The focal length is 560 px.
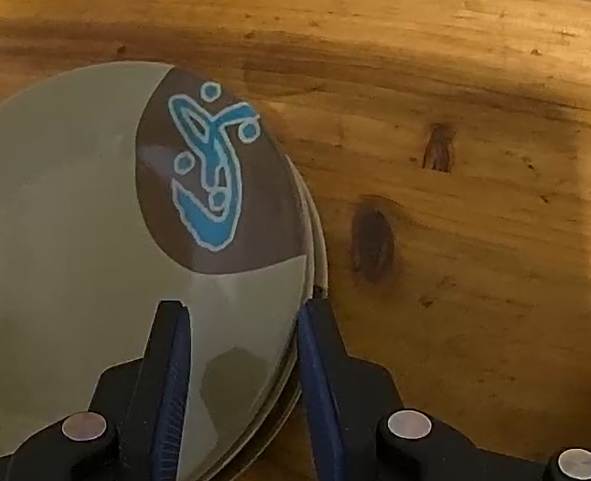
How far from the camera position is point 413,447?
0.076 m

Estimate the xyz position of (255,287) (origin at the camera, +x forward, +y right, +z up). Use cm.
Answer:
(13.7, -1.0, -1.1)

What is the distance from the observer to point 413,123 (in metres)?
0.183

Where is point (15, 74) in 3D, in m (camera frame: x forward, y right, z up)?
(0.247, -0.140, 0.081)

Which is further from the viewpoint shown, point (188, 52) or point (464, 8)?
point (188, 52)

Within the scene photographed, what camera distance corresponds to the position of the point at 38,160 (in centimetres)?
16.5

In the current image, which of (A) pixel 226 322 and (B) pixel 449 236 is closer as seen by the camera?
(A) pixel 226 322

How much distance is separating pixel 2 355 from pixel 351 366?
0.104 metres

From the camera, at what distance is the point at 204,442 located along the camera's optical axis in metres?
0.125

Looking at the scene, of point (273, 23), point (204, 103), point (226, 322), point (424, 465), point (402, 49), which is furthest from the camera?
point (273, 23)

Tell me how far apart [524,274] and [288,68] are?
11.5 centimetres

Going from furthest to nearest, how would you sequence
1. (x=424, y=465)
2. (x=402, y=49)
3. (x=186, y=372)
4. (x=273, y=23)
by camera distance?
(x=273, y=23) → (x=402, y=49) → (x=186, y=372) → (x=424, y=465)

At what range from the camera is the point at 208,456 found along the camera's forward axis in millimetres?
123

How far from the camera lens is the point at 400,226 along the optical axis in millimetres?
169

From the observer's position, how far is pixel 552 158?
0.546 feet

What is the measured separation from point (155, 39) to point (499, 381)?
0.195m

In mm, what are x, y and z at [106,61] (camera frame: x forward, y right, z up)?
(233, -84, 79)

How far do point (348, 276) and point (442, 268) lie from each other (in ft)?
0.091

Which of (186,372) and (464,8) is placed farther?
(464,8)

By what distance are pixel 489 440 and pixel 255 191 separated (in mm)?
91

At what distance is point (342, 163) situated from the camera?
0.183m

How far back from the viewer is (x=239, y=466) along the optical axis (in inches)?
5.19

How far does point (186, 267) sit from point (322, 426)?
0.070m
